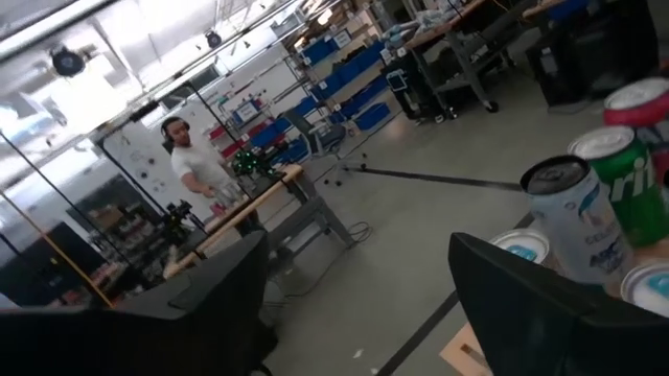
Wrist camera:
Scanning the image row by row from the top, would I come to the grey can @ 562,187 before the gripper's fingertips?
Yes.
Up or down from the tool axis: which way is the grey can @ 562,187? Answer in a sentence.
In the gripper's own frame, pointing straight at the grey can @ 562,187 requires the gripper to move down.
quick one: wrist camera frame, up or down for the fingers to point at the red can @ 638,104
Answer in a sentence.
Going by the hand-eye camera, the hand must shift toward the red can @ 638,104 up.
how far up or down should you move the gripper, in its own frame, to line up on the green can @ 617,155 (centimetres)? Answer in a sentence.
The TCP, moving up or down in the gripper's own frame to center on the green can @ 617,155, needs to go 2.0 cm down.
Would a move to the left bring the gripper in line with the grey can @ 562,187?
No
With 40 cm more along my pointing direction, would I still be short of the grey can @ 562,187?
No
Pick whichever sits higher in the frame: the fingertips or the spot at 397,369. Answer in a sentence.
In the frame, the fingertips appear higher than the spot at 397,369.
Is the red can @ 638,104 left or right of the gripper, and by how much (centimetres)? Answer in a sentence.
To line the gripper up with the red can @ 638,104, it needs to move 31.1 cm right.
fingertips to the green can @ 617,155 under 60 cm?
Yes
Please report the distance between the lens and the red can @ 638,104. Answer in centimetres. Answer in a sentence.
From the viewpoint of this photo, the red can @ 638,104 is 35.7 cm away.
